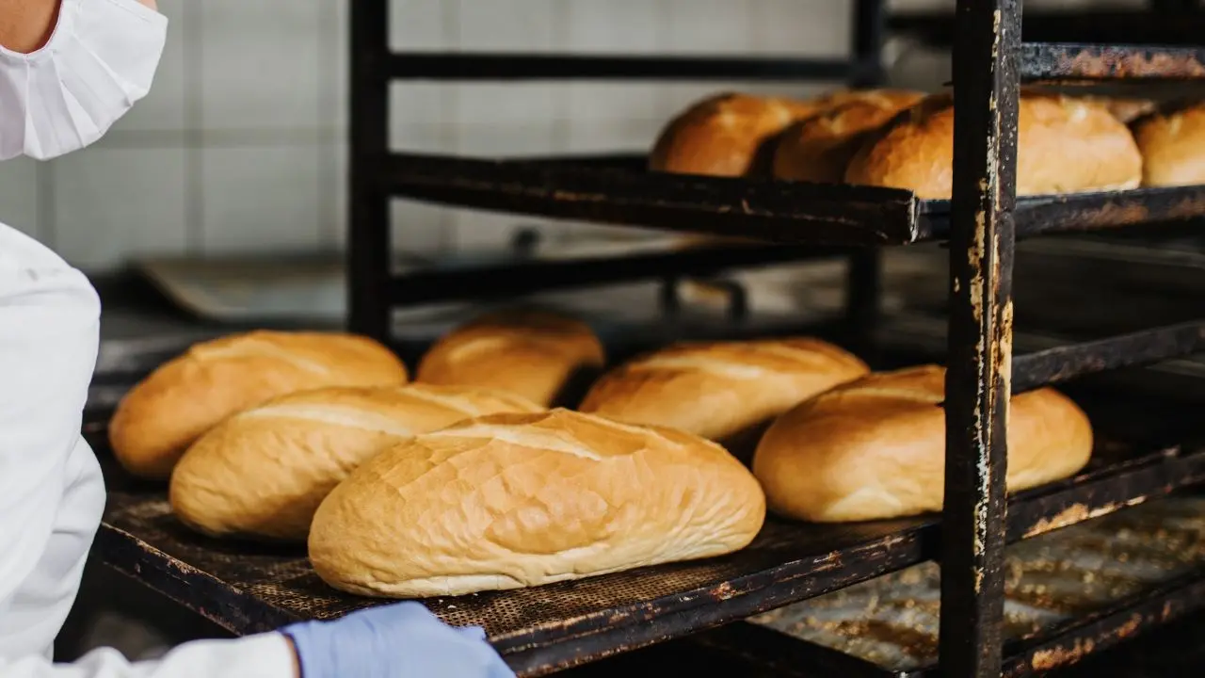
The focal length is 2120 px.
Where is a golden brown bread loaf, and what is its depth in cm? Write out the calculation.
Position in the image: (530, 507)
Opposite edges: (310, 532), (754, 481)
Span in the image = √((754 − 310)² + (532 − 481)²) = 447 px
Physical span ≈ 29.0 cm
Distance from the camera = focal length × physical span / span in the image = 2120 × 29.0 / 447 = 137.5 cm
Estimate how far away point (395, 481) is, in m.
1.368
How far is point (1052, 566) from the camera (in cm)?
175.2
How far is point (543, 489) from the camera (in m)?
1.367
